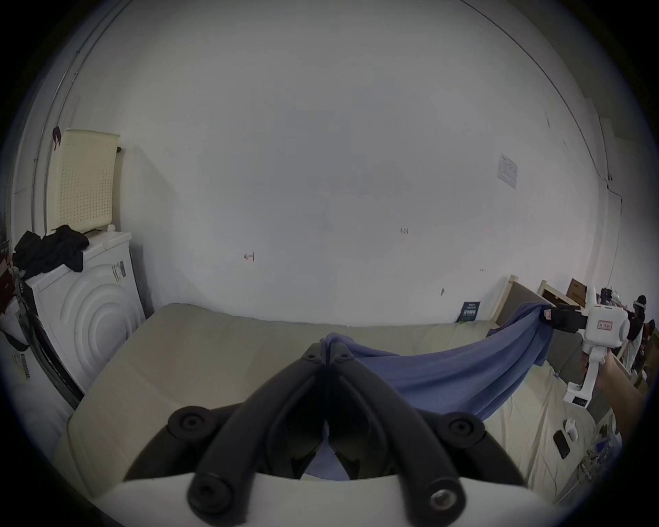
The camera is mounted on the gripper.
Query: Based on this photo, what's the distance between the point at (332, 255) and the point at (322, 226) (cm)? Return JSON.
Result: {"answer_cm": 12.6}
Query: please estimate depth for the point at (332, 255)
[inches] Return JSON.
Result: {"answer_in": 31.6}
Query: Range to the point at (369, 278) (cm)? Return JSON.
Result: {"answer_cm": 85.5}
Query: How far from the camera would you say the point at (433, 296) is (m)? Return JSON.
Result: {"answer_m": 0.941}
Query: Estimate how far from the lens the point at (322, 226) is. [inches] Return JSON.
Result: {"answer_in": 30.0}
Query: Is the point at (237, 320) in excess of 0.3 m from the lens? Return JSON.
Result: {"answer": true}
